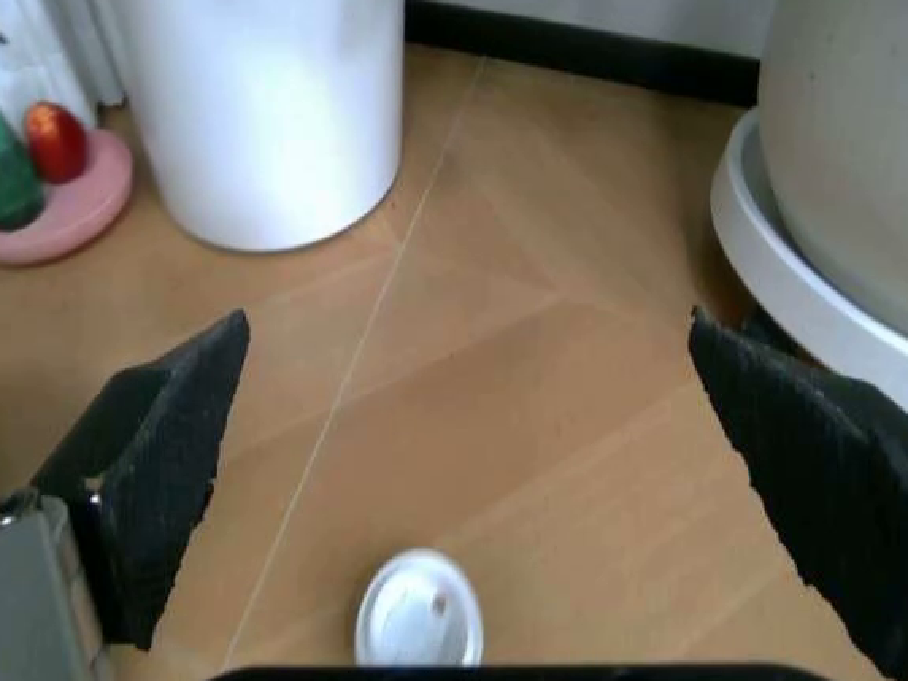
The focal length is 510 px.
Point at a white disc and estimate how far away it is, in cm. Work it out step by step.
Pixel: (423, 610)
Edges: (359, 607), (478, 607)
Size in pixels = 478 - 359 = 119 px
True size ≈ 9.7 cm
Depth = focal length * true size / size in pixels = 510 * 9.7 / 119 = 41.6 cm
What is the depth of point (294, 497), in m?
0.478
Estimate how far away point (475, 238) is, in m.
0.674
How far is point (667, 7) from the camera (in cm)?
82.5
